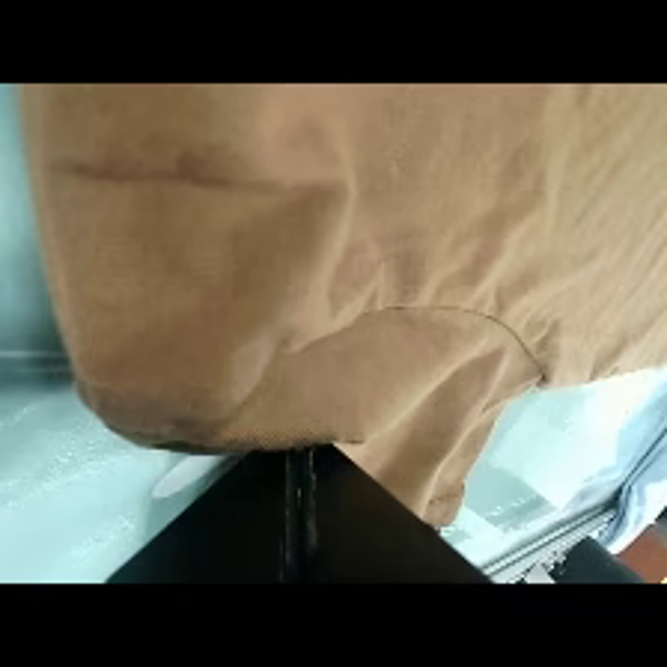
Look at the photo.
Please report the distance between the lens and the spot at (28,516). A rough figure will do. Answer in a sentence. Answer: It's about 15 centimetres away.
Distance of the spot at (46,534) from the lens? A rough figure will do. Tell me briefly. Answer: Around 16 centimetres.
